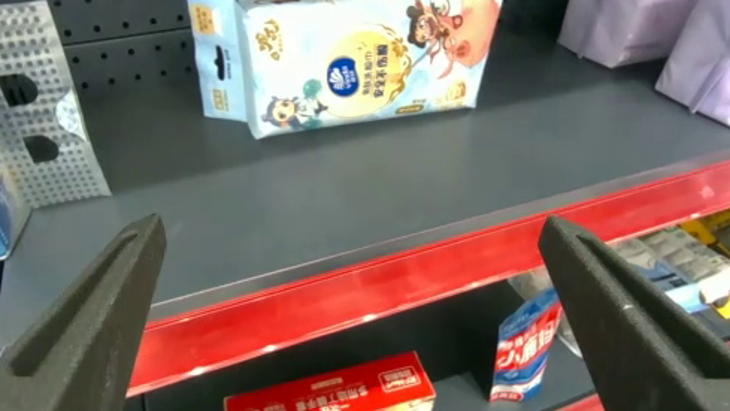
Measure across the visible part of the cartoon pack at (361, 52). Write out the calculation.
Actual size: about 24.7 cm
Edge pixels: (197, 63), (490, 45)
Size in the image = sqrt((490 - 197)^2 + (63 - 45)^2) = 294 px
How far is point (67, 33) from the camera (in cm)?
44.5
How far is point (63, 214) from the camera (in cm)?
34.9
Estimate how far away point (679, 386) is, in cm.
7.8
